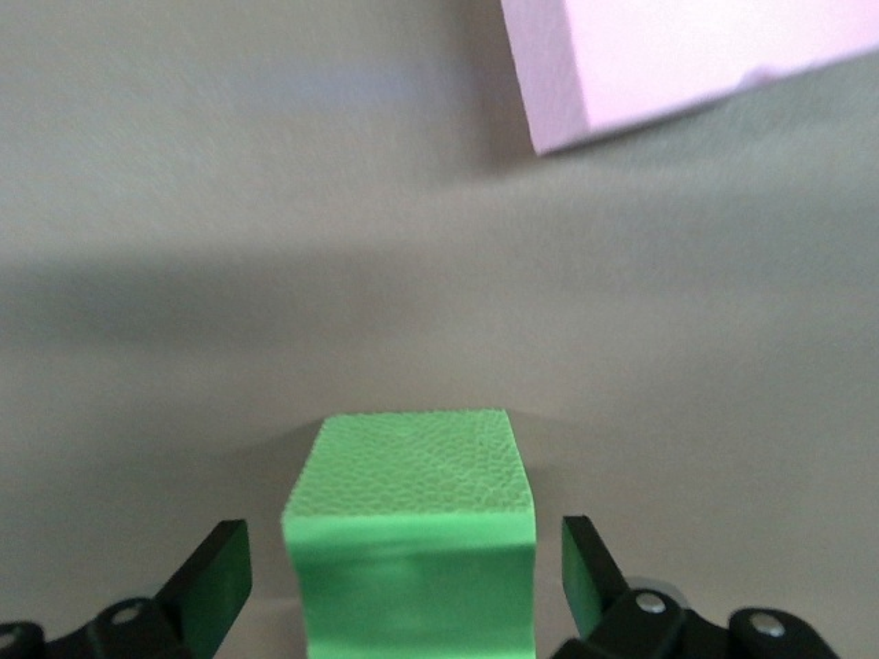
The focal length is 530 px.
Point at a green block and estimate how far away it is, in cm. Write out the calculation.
Location: (409, 536)
Edges: (284, 534), (534, 534)
Span in pixels = 534 - 284 = 250 px
Physical span: about 5.8 cm
Depth = focal length * physical span / span in pixels = 530 * 5.8 / 250 = 12.3 cm
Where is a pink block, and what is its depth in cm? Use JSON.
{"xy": [606, 67], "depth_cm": 10.0}
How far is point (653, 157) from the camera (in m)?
0.161
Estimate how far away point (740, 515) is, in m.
0.194
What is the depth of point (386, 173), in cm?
16.1
